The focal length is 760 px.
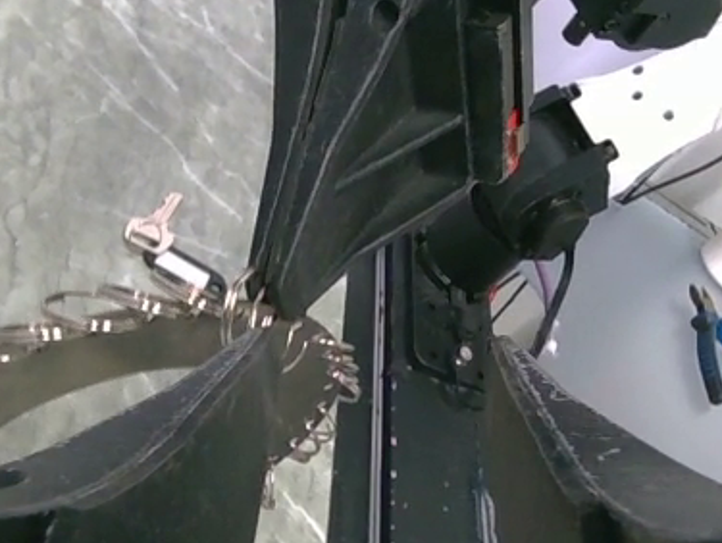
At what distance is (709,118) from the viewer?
43.3 cm

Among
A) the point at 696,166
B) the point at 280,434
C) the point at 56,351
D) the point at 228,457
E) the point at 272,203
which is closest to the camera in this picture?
the point at 228,457

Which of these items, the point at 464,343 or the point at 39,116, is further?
the point at 464,343

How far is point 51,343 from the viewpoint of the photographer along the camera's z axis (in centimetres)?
16.2

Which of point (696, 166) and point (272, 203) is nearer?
point (272, 203)

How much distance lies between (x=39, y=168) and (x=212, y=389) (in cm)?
33.5

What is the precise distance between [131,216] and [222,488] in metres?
0.334

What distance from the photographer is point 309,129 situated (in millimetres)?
191

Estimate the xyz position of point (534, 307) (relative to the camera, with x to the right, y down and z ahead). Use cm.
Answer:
(13.7, 2.8, 59.0)

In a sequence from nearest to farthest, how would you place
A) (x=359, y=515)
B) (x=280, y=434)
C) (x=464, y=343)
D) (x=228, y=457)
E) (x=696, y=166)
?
(x=228, y=457) → (x=280, y=434) → (x=359, y=515) → (x=464, y=343) → (x=696, y=166)

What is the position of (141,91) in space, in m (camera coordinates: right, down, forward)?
(-0.138, -0.113, 0.482)

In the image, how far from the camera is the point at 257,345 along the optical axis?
13.5 centimetres

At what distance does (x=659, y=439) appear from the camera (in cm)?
58.8

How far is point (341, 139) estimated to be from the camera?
189 millimetres

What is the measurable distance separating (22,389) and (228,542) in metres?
0.078

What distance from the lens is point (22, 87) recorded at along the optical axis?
0.428 meters

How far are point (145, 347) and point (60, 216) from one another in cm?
24.7

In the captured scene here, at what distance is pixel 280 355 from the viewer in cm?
20.0

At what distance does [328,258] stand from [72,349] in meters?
0.066

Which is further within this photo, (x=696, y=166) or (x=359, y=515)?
(x=696, y=166)

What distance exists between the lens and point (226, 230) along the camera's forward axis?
0.454 metres

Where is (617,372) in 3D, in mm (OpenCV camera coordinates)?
(210, 83, 608)

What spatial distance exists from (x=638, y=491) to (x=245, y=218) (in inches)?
16.21
